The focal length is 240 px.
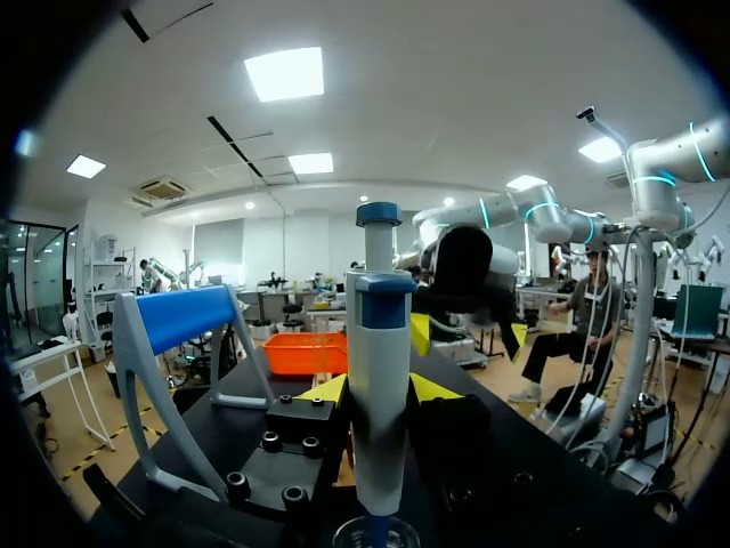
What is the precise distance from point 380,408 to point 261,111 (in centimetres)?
257.3

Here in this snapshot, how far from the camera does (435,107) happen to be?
1.861m

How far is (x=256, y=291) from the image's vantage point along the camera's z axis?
496.8 centimetres

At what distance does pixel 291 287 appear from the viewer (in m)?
4.661

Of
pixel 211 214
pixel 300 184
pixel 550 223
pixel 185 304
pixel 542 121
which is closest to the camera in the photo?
pixel 185 304

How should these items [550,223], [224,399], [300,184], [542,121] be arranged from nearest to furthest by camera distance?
[224,399] < [550,223] < [542,121] < [300,184]

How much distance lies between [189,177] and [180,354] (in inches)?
100.57

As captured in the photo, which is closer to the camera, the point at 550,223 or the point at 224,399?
the point at 224,399

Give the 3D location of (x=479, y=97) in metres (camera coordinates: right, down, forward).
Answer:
(0.956, -1.753, 1.593)

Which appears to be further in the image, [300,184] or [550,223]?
[300,184]

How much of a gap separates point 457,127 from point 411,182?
182.6cm

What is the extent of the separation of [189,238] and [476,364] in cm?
696.5

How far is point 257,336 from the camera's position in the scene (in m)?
3.664

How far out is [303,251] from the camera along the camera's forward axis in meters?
5.126

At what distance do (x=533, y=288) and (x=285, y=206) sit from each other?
5.037m

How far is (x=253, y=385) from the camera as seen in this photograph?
0.542 m

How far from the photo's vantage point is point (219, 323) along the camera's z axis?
346 mm

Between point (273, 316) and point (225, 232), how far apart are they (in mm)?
2791

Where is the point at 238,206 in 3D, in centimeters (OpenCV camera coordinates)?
(-277.1, -160.8, 411.9)

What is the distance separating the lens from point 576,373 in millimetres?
1821

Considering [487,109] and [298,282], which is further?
[298,282]

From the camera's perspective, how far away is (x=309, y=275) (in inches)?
203.39

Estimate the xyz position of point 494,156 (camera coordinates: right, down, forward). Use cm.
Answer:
(167.9, -184.2, 281.2)
